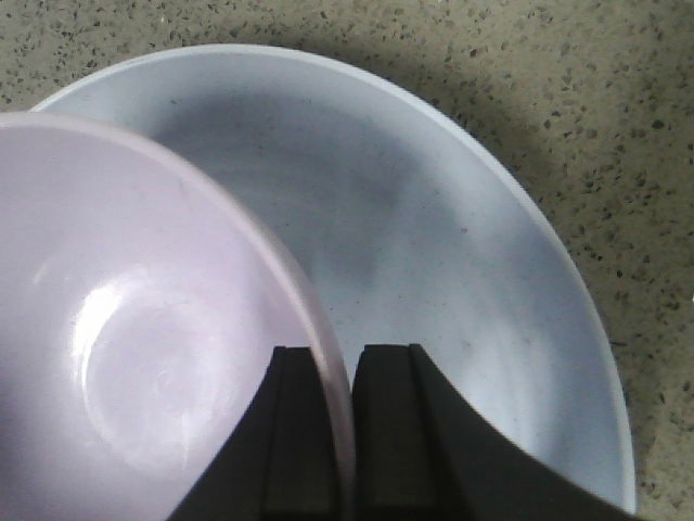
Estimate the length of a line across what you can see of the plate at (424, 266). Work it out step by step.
Real size ≈ 16.3 cm
Endpoints: (167, 51), (629, 437)
Size in the image = sqrt((629 - 167)^2 + (437 - 51)^2) = 602 px
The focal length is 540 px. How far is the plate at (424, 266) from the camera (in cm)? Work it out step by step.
Distance from the camera = focal length * real size / size in the image = 540 * 16.3 / 602 = 14.6 cm
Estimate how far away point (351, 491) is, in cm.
8.0
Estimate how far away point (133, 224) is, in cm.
14.2
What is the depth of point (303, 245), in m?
0.172
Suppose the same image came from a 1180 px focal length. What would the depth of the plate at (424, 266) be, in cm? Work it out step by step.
Distance from the camera = focal length * real size / size in the image = 1180 * 16.3 / 602 = 32.0 cm
